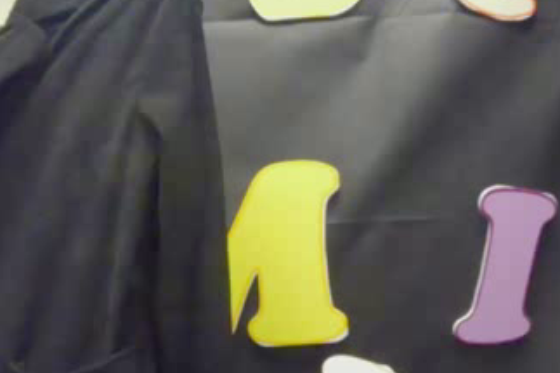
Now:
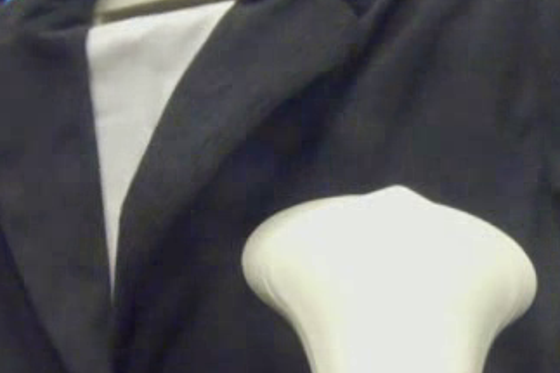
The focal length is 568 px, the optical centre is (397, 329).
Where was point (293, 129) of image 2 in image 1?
[8, 102]
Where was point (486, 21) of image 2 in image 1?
[120, 29]
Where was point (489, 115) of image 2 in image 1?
[109, 81]
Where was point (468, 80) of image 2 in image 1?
[101, 64]
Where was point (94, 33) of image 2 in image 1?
out of view
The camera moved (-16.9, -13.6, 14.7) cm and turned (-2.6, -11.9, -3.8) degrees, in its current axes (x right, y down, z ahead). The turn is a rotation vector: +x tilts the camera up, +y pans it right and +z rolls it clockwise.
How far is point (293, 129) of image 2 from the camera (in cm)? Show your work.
Match in image 1: (8, 102)
Lens distortion: too large to triangulate
Depth by eye ≈ 22.8 cm
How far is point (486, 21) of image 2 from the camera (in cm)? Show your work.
Match in image 1: (120, 29)
Lens distortion: too large to triangulate
Depth by eye ≈ 23.4 cm
